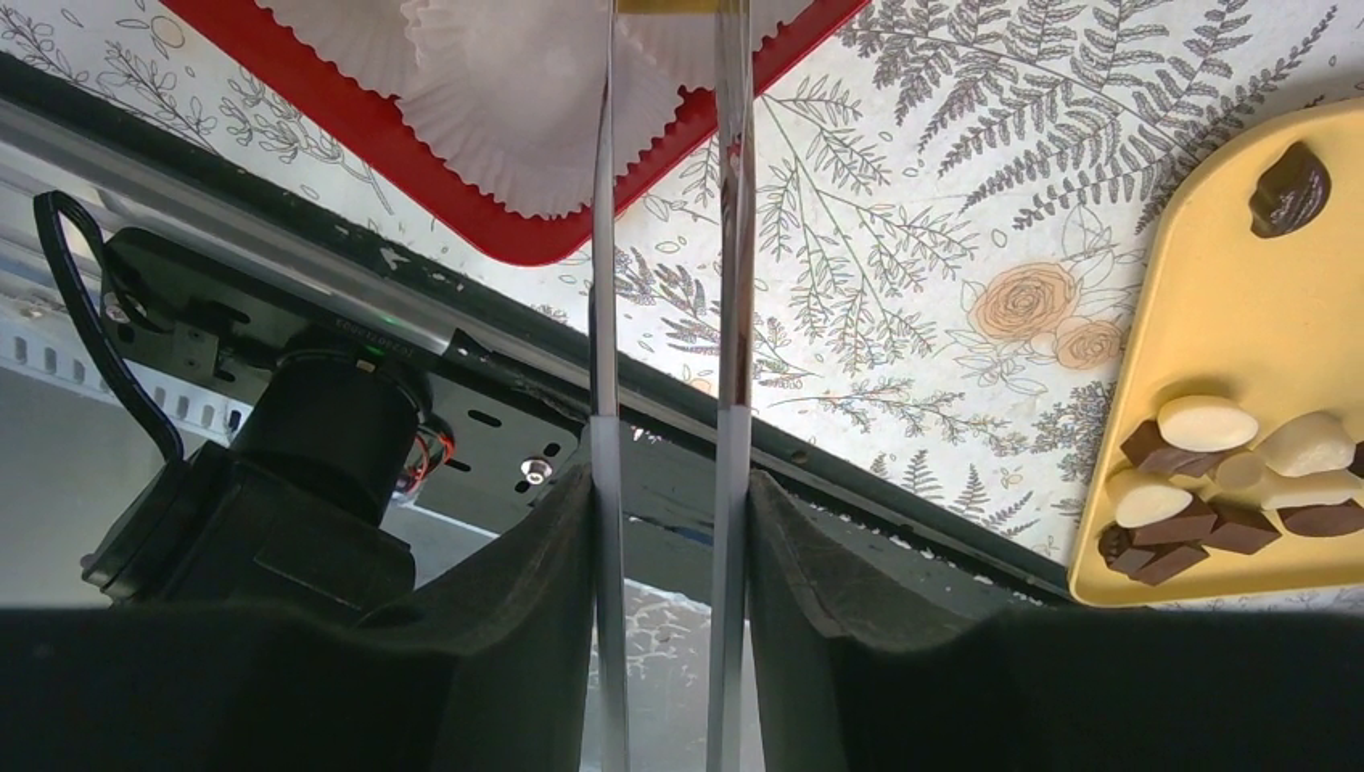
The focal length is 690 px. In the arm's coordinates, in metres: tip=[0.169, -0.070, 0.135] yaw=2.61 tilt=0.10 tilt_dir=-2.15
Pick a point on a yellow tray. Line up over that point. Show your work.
Yellow tray: pixel (1247, 330)
Going straight down, the gripper lands at: (678, 185)
Gap right in the image ≈ 0.233 m
Gap up in the image ≈ -0.059 m
Image right, in the arm's axes = (cos(yaw), sin(yaw)) = (cos(2.61), sin(2.61)) = (-0.862, 0.507)
Image up, in the arm's axes = (-sin(yaw), cos(yaw)) = (-0.507, -0.862)
Move = gap right × image right + gap up × image up = 0.233 × (-0.862, 0.507) + (-0.059) × (-0.507, -0.862) = (-0.171, 0.169) m
Goal = tip + move = (0.169, -0.070) + (-0.171, 0.169) = (-0.002, 0.099) m
Distance to move = √((-0.171)² + 0.169²) = 0.240 m
Lined up to begin with (within 0.02 m)? 0.240 ≥ 0.02, so no
